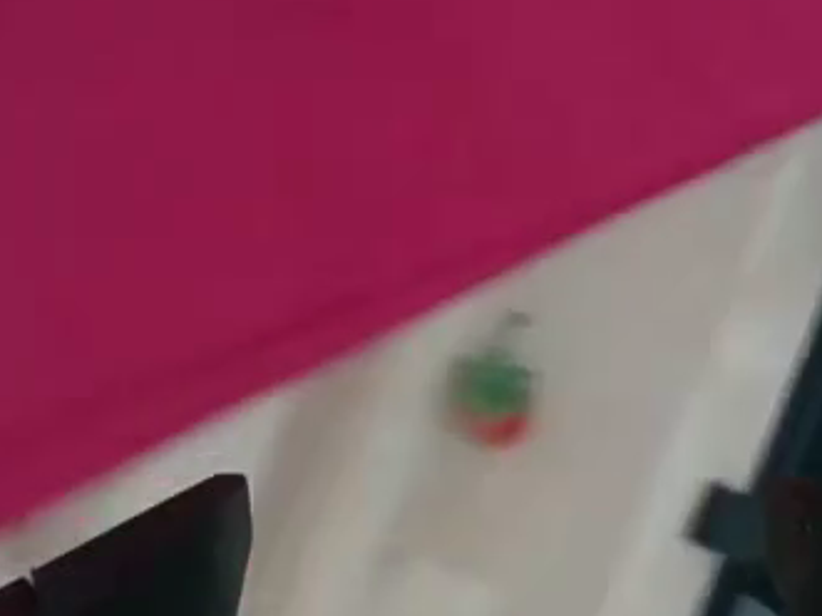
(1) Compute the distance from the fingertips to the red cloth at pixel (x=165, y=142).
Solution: 6.1 in
